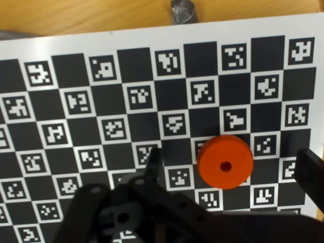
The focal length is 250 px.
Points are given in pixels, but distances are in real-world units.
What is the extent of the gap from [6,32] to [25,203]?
0.120 m

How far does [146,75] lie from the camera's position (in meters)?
0.155

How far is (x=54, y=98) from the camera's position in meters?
0.165

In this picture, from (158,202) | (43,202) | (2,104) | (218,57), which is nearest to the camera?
(158,202)

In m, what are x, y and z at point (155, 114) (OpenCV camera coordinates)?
(-0.004, -0.005, 0.162)

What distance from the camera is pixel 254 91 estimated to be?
0.152m

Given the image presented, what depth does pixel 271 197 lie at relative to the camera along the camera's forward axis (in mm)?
175

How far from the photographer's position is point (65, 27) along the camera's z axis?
0.558 feet

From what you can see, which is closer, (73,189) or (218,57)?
(218,57)

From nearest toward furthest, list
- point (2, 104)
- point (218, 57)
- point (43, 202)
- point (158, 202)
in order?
point (158, 202) → point (218, 57) → point (2, 104) → point (43, 202)

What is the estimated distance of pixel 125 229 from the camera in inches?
4.59

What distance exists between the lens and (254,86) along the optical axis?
0.151 metres

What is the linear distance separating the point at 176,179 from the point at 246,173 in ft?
0.163

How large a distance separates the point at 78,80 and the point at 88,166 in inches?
2.34

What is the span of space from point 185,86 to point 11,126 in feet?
0.388

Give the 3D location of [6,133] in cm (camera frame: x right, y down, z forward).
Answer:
(-10.3, 0.8, 17.5)

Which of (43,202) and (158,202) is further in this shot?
(43,202)

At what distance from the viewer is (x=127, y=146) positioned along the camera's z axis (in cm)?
17.1

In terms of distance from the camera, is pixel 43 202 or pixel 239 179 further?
pixel 43 202

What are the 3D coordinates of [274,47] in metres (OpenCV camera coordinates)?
(0.068, -0.044, 0.143)

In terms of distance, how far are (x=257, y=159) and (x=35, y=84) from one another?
154mm

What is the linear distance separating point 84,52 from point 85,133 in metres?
0.053

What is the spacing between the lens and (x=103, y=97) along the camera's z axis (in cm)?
16.2
